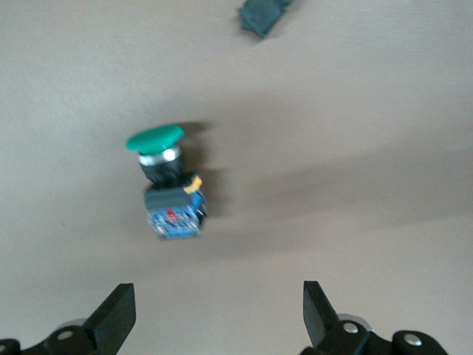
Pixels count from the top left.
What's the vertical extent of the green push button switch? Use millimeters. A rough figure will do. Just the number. 29
